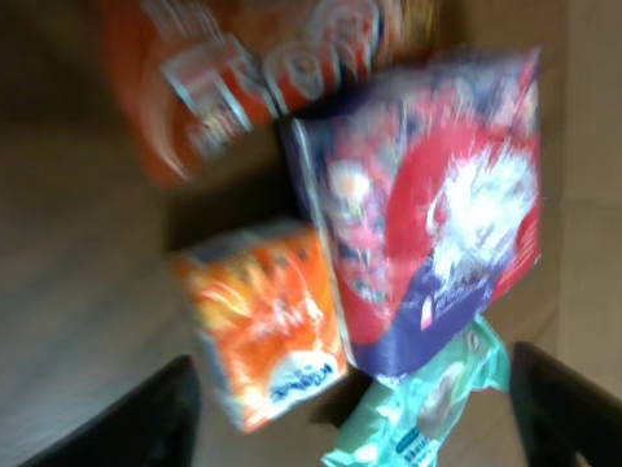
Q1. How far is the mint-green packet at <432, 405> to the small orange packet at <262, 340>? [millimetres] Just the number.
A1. 127

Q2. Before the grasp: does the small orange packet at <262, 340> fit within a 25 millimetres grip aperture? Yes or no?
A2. no

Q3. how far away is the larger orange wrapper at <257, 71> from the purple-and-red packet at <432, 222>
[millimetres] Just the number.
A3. 81

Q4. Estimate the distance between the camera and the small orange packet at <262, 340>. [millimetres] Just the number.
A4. 155

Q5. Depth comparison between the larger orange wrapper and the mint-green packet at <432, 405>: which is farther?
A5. mint-green packet

